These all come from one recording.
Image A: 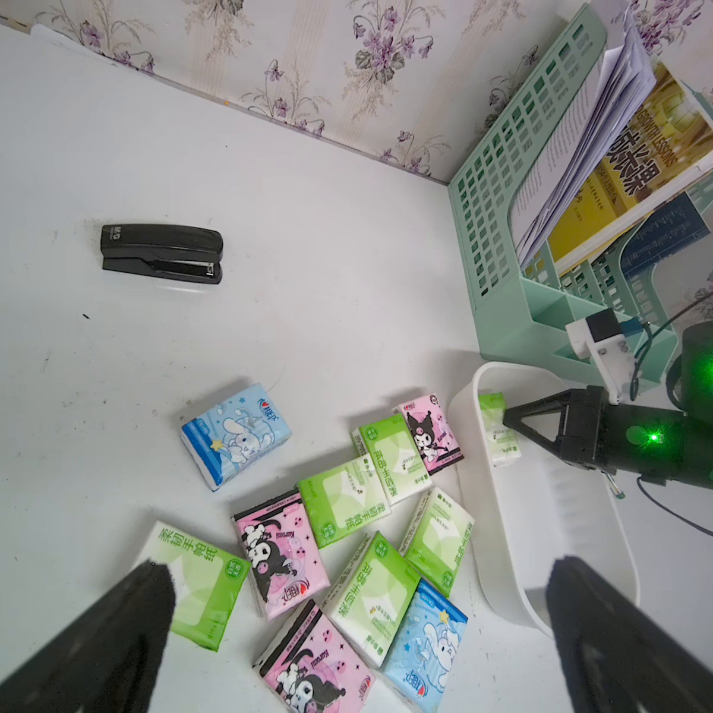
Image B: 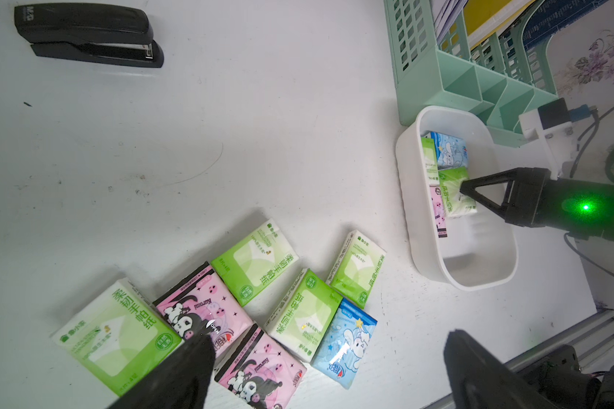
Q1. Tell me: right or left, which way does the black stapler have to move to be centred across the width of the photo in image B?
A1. right

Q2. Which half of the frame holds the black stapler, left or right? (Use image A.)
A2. left

